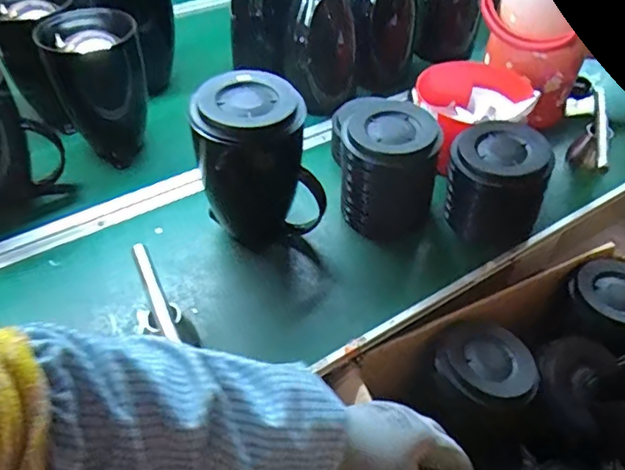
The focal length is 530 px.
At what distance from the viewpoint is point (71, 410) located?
0.947ft

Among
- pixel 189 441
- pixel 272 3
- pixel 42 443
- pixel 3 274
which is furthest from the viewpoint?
pixel 272 3

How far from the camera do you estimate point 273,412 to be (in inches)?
14.12

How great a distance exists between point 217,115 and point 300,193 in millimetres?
157

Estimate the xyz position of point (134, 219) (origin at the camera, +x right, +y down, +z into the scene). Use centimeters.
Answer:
(-24.0, -2.0, 71.0)

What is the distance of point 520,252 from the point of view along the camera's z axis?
2.309ft

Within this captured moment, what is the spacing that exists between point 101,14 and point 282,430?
0.649 m

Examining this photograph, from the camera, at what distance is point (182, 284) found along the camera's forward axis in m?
0.653

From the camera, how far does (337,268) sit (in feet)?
2.267

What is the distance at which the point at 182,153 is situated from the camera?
0.793 m

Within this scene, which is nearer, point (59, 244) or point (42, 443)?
point (42, 443)

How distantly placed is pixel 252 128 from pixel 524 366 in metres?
0.420

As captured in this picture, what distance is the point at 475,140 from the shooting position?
0.678 metres

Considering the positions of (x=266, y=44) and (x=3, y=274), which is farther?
(x=266, y=44)

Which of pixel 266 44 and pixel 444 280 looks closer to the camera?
pixel 444 280

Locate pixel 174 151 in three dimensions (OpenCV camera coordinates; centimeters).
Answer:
(-20.8, -12.6, 79.8)

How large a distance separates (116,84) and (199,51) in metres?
0.415

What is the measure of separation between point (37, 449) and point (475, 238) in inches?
22.11

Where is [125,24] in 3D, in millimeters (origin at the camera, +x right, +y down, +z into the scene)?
(-269, -301, 756)

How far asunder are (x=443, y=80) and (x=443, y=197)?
0.724 feet

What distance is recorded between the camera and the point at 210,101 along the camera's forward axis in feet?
1.890

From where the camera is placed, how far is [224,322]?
0.633 meters

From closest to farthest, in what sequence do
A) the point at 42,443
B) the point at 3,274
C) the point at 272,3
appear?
the point at 42,443 → the point at 3,274 → the point at 272,3
